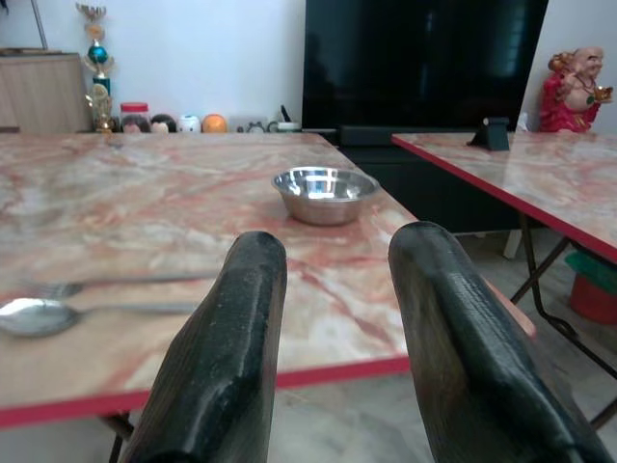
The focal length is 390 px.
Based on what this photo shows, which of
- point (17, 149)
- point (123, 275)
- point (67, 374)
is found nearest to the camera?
point (67, 374)

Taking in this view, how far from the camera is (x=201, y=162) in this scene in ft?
2.569

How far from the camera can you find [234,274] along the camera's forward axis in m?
0.077

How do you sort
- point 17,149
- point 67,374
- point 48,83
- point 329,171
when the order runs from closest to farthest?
1. point 67,374
2. point 329,171
3. point 17,149
4. point 48,83

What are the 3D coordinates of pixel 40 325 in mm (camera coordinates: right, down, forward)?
(-212, 73, 304)

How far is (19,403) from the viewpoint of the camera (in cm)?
24.9

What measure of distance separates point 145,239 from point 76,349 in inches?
7.29

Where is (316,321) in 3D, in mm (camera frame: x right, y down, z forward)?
(3, 77, 336)

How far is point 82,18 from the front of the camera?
56.09 inches

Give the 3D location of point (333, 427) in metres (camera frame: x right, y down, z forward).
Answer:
(0.056, 0.539, 1.074)

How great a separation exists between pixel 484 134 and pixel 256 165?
597 mm

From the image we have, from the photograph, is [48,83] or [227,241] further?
[48,83]

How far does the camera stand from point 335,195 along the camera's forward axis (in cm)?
57.6

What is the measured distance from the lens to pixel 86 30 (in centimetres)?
142.8

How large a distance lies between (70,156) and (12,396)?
2.198 feet

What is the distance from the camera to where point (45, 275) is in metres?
0.381

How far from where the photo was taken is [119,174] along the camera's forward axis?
0.694 meters

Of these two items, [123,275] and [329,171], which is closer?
[123,275]

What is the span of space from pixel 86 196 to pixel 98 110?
1074 millimetres

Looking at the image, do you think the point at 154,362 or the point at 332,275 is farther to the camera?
the point at 332,275

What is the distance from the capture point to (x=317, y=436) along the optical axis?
104.6 cm

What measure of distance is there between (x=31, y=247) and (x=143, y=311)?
0.655 feet
